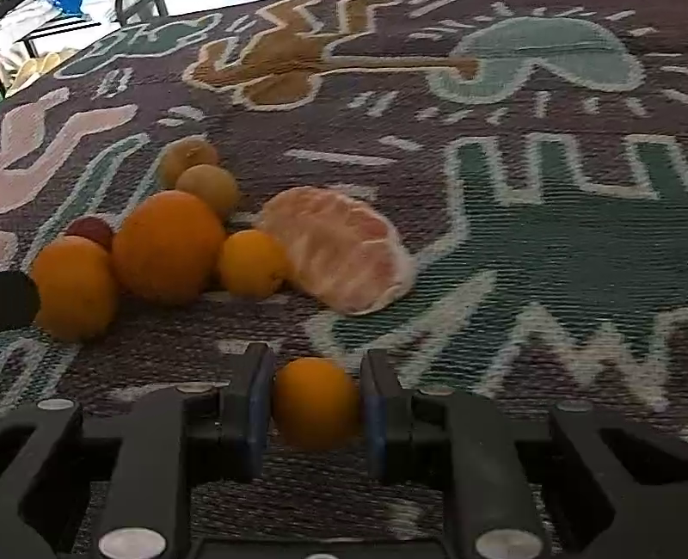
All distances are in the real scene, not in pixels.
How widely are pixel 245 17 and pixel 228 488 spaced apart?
392 mm

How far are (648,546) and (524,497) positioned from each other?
0.054ft

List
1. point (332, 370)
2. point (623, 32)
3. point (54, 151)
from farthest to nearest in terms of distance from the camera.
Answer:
point (54, 151)
point (623, 32)
point (332, 370)

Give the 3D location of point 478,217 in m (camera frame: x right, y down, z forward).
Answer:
(0.051, -0.023, 0.240)

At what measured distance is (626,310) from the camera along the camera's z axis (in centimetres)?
19.2

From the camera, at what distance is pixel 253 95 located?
1.130 feet

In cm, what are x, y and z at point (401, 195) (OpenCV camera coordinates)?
(2.3, -3.4, 26.0)

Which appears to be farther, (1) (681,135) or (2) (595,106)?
(2) (595,106)

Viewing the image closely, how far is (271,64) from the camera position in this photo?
377mm

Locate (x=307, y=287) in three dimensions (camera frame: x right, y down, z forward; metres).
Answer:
(-0.013, 0.003, 0.227)

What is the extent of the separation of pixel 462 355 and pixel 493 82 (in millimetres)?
180

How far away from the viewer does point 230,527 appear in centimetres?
16.8

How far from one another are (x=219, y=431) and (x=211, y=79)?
330 millimetres

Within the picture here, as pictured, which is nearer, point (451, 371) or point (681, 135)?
point (451, 371)

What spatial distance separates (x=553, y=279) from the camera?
209mm

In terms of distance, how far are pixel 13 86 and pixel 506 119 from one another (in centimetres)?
207.4

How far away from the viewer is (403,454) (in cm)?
9.4

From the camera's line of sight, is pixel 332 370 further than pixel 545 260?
No

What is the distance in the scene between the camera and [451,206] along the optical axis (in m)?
0.25

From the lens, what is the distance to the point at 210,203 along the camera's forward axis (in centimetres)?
26.0

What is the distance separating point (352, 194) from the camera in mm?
267

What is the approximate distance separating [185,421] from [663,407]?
0.14 metres

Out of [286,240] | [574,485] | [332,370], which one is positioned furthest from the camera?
[286,240]
